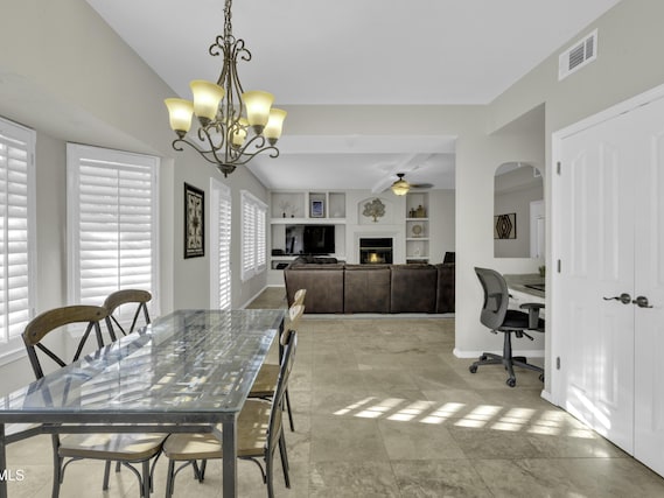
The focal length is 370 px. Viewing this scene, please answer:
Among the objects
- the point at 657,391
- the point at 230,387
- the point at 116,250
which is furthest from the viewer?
the point at 116,250

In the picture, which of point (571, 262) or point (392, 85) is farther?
point (392, 85)

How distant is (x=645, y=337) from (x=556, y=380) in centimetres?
96

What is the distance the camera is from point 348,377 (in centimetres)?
342

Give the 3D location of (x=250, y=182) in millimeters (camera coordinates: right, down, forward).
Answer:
(-1657, -1341, 7301)

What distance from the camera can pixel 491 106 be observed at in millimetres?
3915

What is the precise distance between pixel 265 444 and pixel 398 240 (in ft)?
28.9

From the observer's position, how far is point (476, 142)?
4011 mm

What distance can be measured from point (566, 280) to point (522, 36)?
1.82m

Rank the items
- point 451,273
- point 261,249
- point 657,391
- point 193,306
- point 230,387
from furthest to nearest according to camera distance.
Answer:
point 261,249
point 451,273
point 193,306
point 657,391
point 230,387

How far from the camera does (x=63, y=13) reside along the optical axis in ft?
6.55

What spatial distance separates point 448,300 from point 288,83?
4.28 m

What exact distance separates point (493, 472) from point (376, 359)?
194cm

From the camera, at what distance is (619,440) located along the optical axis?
7.64ft

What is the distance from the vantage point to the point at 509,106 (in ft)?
11.8

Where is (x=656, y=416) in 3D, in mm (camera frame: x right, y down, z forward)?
(1775, 922, 2083)

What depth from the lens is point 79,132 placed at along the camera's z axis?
8.39ft

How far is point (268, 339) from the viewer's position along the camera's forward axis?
2.03m

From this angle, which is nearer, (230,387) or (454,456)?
(230,387)

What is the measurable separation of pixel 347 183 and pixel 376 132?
5.05 meters

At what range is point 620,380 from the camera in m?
2.32

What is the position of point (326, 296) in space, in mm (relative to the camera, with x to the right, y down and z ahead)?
(-104, 787, 5997)

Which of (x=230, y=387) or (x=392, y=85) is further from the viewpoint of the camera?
(x=392, y=85)
